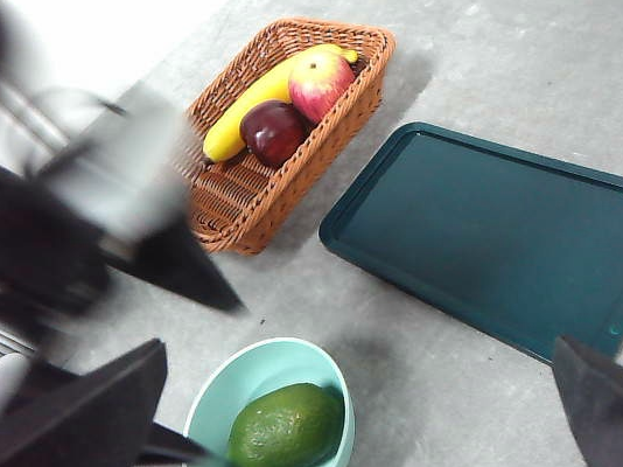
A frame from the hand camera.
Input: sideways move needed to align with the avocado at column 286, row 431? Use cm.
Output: Left by 4.8 cm
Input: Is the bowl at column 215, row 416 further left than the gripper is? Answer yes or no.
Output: Yes
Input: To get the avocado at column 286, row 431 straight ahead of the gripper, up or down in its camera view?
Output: Down
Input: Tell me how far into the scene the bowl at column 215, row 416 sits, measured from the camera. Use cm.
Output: 37.6 cm
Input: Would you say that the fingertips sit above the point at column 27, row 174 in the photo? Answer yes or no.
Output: No
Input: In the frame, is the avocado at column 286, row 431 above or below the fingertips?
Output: Below
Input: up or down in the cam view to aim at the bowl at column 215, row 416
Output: Down
